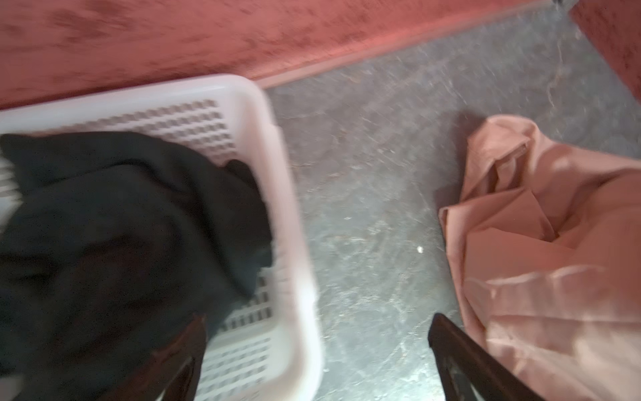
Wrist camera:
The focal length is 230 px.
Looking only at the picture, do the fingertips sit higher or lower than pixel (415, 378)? Higher
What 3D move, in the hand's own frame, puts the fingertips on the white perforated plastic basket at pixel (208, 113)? 11.2 centimetres to the left; 5.7 centimetres up; 18.8 centimetres forward
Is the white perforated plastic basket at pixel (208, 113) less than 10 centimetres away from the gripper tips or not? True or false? False
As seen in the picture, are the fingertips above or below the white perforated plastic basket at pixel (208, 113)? Below
